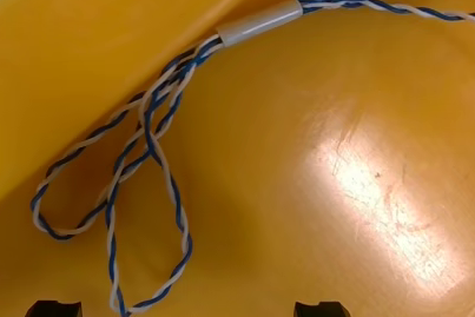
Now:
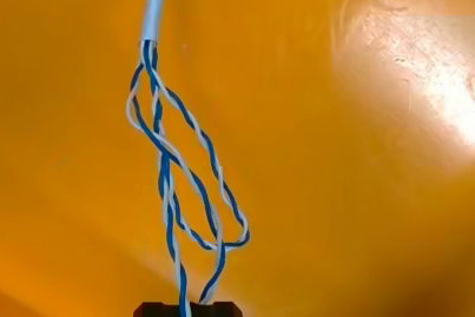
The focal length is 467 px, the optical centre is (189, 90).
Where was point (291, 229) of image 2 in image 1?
out of view
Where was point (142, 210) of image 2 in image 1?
out of view
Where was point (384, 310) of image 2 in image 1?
out of view
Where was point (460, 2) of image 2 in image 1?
out of view
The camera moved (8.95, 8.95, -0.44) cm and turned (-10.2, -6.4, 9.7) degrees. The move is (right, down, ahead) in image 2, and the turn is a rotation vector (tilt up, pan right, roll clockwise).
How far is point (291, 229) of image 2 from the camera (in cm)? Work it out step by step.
Match in image 1: out of view, so can't triangulate
Estimated depth: about 17.9 cm
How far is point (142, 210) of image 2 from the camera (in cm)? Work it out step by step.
Match in image 1: out of view, so can't triangulate
Estimated depth: about 17.3 cm
